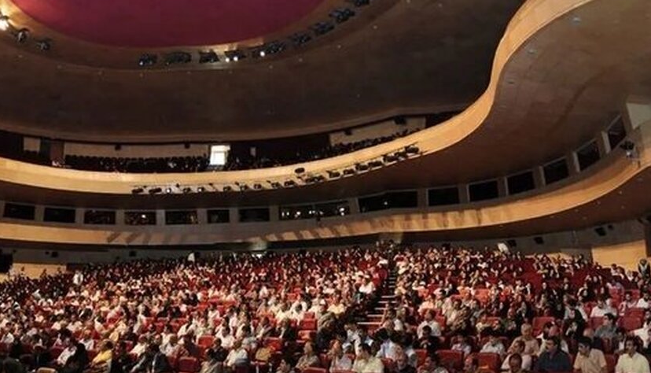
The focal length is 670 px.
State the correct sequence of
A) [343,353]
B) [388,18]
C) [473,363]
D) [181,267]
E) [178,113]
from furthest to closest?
[178,113] → [181,267] → [388,18] → [343,353] → [473,363]

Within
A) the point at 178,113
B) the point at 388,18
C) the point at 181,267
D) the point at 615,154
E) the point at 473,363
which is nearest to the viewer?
the point at 473,363

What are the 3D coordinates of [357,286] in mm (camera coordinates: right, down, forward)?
(770, 2410, 16145)

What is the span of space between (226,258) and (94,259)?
789 centimetres

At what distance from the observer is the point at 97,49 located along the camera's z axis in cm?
2453

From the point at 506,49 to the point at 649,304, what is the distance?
5.83m

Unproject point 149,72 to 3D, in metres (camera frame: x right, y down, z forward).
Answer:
(-7.14, -4.61, 27.25)

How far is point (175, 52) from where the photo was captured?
83.2 feet

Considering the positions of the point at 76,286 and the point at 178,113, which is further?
the point at 178,113

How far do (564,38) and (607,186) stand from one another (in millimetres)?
5887

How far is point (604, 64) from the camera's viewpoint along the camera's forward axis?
13.7 meters

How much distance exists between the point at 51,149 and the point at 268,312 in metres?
23.1

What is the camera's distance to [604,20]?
38.8 feet

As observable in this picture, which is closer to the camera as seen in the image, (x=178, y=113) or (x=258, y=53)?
(x=258, y=53)

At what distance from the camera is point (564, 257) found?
868 inches

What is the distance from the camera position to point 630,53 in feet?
43.0

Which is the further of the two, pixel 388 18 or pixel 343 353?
pixel 388 18

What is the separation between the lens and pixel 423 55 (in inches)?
978

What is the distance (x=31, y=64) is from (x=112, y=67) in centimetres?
299

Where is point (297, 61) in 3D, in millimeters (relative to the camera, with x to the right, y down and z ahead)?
(-1076, -4787, 25905)

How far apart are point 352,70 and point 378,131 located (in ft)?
19.7

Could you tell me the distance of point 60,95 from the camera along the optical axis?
97.0 feet

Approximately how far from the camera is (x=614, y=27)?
12.1 m
